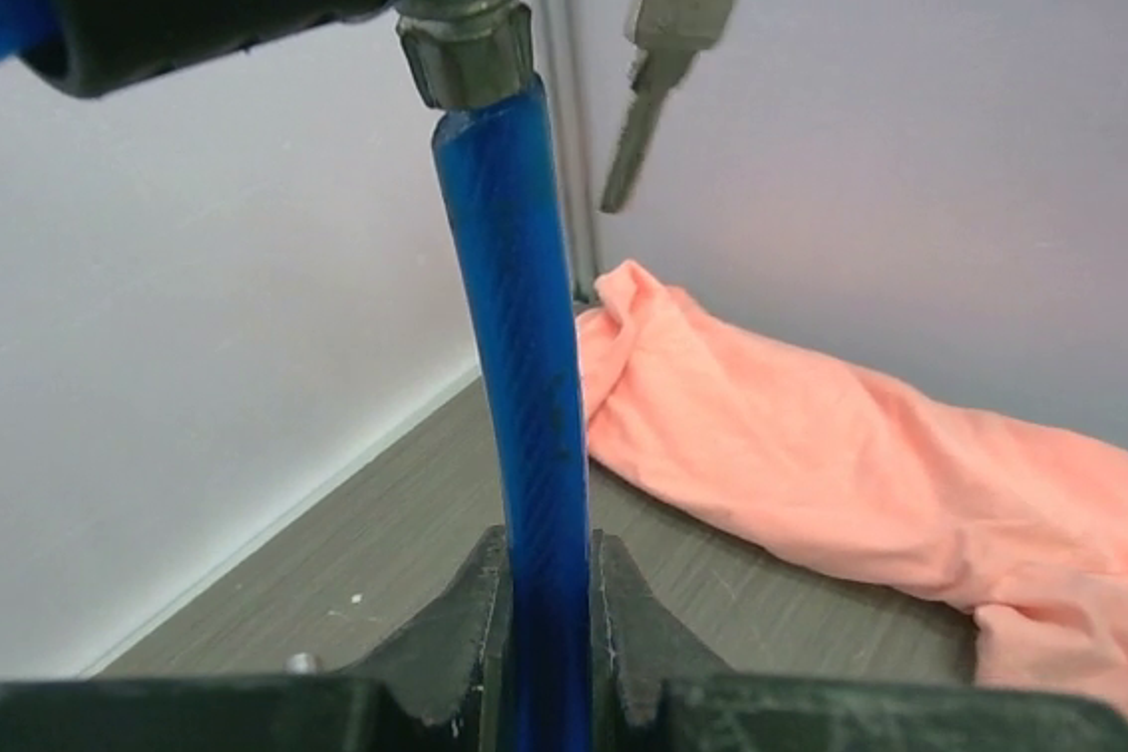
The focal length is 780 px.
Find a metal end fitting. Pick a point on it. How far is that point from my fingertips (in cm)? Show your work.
Where the fingertips would meet: pixel (545, 548), depth ≈ 14.9 cm
Metal end fitting: pixel (462, 26), depth ≈ 7.1 cm
Ahead = object depth − fingertip depth = 7.1 − 14.9 = -7.8 cm
Right of the fingertips ≈ -0.7 cm
Down from the fingertips ≈ -5.7 cm
Straight-line distance = √(ahead² + right² + down²) = √((-7.8)² + (-0.7)² + (-5.7)²) = 9.7 cm
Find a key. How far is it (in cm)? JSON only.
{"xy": [679, 18], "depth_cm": 9.8}
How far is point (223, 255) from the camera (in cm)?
53.9
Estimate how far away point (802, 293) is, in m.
0.702
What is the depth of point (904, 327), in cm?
65.8
